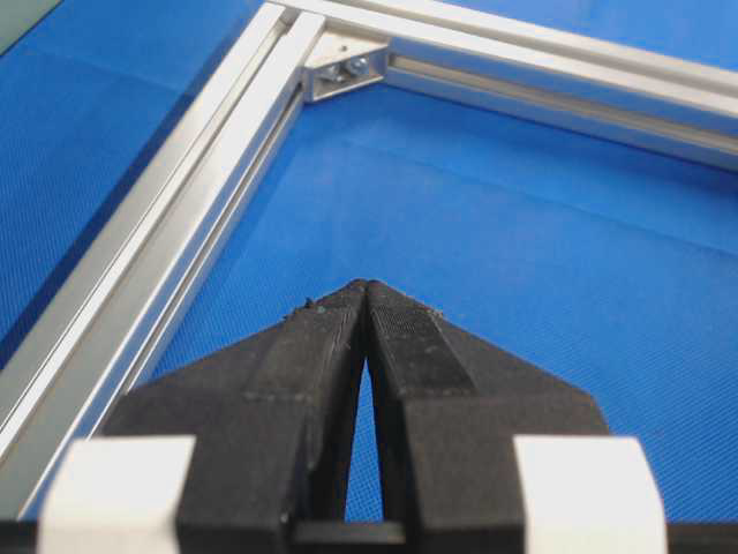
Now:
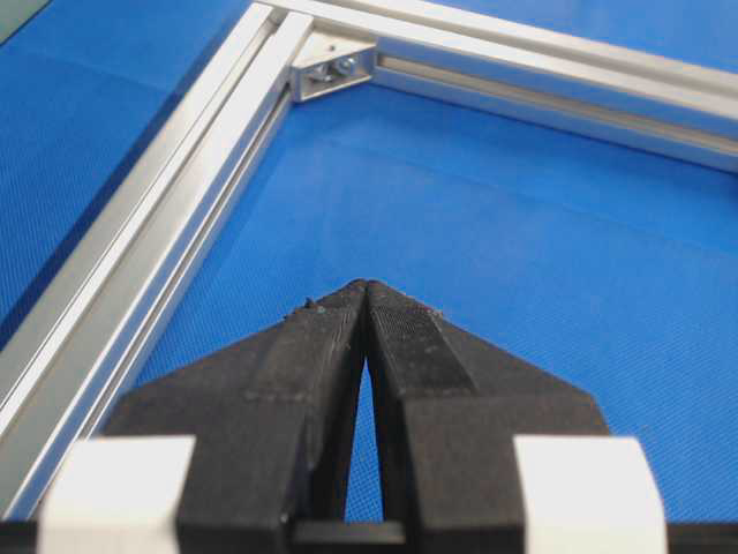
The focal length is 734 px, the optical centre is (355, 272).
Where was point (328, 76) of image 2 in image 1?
[339, 77]
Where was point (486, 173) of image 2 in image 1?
[496, 174]
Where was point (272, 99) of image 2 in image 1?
[284, 100]
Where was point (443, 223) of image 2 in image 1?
[454, 224]
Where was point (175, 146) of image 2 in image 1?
[188, 146]
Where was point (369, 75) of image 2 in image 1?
[381, 75]
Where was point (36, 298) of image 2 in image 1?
[49, 298]
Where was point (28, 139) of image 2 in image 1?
[40, 139]
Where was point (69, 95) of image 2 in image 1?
[81, 95]
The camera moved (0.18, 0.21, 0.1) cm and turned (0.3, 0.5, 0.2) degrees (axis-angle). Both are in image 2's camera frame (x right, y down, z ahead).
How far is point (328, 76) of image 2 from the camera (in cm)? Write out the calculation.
In image 1: (339, 77)
Lens distortion: small
With the camera's turn undone = (339, 77) rotated by (-0.3, -0.5, -0.2) degrees = (332, 81)
Disparity in y = 81 - 76 = 5 px, too small to triangulate
Depth by eye ≈ 33.0 cm
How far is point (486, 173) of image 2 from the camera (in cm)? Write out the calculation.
In image 1: (496, 174)
Lens distortion: small
With the camera's turn undone = (496, 174) rotated by (-0.3, -0.5, -0.2) degrees = (489, 178)
Disparity in y = 178 - 173 = 5 px, too small to triangulate
Depth by eye ≈ 31.3 cm
